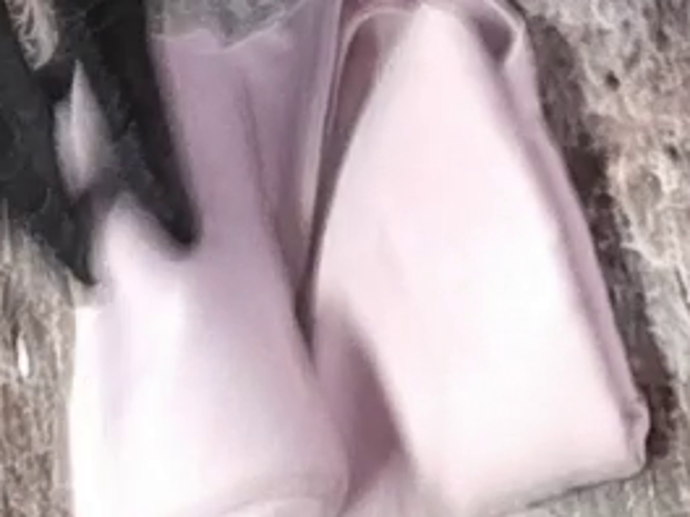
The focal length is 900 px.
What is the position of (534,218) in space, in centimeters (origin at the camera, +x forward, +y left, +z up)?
(12.6, -2.7, 0.6)

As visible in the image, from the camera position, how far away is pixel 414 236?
133 millimetres

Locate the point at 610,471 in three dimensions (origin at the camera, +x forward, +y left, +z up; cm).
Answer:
(11.8, -3.7, -2.9)

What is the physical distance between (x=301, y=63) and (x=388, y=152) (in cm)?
3.3

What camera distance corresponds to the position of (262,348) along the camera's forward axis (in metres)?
0.125

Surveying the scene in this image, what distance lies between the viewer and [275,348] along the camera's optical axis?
126 mm

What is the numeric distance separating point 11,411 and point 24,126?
0.278 feet

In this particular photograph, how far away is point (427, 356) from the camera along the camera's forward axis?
12.9 centimetres

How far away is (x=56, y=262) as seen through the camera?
0.128 meters

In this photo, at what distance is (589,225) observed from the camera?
0.431 feet

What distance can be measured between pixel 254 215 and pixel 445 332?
0.037 metres

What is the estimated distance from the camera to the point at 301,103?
0.155 meters

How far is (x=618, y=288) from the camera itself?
0.127 m

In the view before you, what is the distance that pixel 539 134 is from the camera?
134 millimetres

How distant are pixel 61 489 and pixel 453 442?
0.286 feet

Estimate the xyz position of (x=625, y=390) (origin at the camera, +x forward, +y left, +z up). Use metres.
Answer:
(0.119, -0.039, -0.018)

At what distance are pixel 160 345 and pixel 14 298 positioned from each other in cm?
8.2
